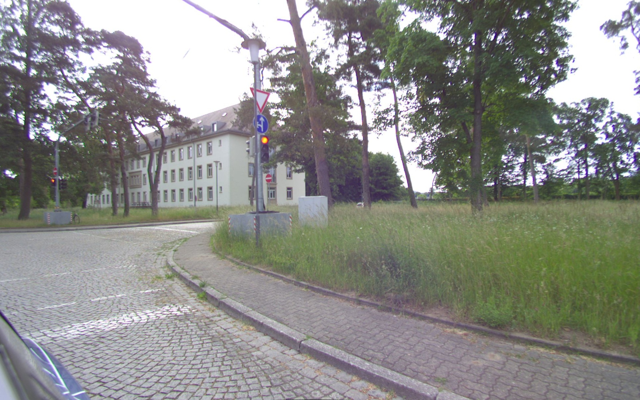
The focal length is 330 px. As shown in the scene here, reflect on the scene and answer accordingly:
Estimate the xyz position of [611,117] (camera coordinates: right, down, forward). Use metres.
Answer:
(68.83, -18.36, 77.28)

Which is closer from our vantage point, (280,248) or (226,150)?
(280,248)

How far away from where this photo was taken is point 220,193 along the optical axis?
50.5 m

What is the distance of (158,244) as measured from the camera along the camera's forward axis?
1400cm

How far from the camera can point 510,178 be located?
79.2 meters

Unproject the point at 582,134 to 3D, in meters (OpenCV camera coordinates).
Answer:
(63.70, -14.90, 79.19)

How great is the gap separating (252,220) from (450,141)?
44.0 feet

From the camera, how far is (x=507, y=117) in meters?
16.4

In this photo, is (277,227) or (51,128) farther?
(51,128)

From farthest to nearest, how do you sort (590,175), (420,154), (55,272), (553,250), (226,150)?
1. (590,175)
2. (226,150)
3. (420,154)
4. (55,272)
5. (553,250)

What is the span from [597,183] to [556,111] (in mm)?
83563

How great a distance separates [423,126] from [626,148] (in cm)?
8726

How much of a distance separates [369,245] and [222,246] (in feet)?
17.7

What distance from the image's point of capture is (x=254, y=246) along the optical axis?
8.47 metres

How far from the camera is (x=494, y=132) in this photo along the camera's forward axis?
18.1 m

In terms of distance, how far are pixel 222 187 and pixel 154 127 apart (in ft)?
79.4

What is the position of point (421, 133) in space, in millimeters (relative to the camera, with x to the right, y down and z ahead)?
(7196, -4304, 22425)

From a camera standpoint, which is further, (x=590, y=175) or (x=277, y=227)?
(x=590, y=175)

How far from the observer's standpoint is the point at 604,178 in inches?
3127

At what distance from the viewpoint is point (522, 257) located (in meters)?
4.54

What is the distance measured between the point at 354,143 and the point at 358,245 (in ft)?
34.4

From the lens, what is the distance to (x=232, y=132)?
4907 centimetres

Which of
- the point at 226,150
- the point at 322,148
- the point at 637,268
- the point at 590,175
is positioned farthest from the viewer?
the point at 590,175
